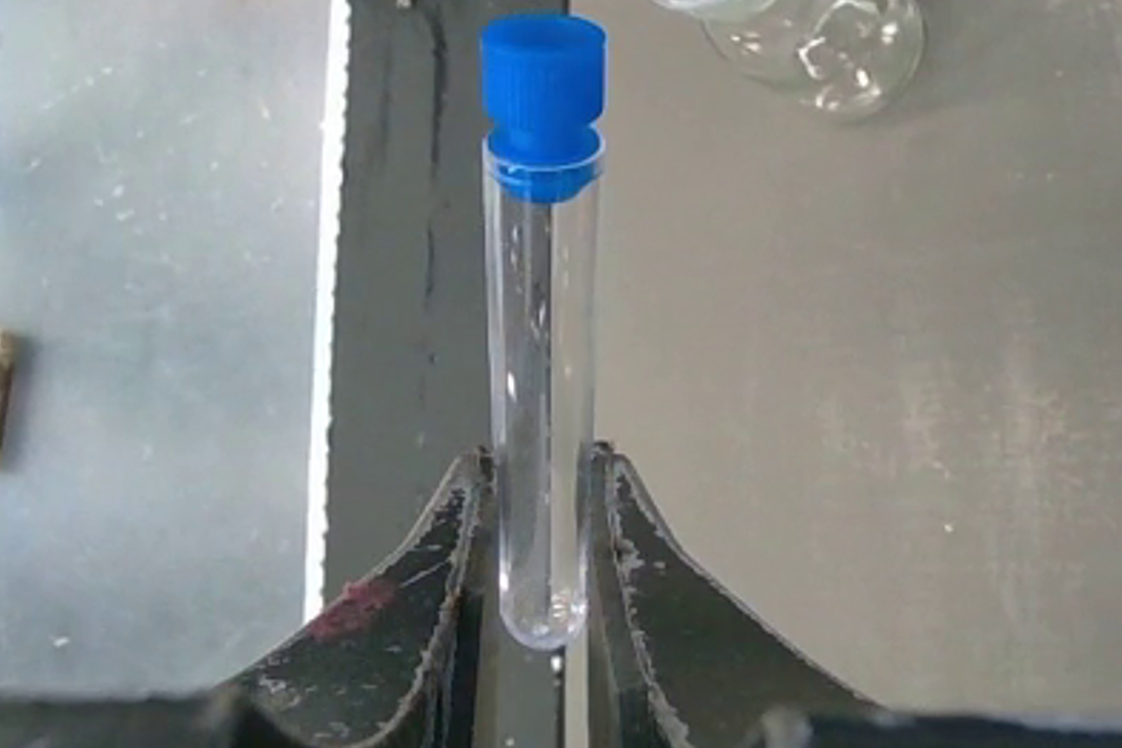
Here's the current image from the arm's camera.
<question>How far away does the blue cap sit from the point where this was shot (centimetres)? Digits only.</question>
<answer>10.6</answer>
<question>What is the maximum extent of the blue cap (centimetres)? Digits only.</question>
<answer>1.8</answer>
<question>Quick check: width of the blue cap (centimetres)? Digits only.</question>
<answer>1.2</answer>
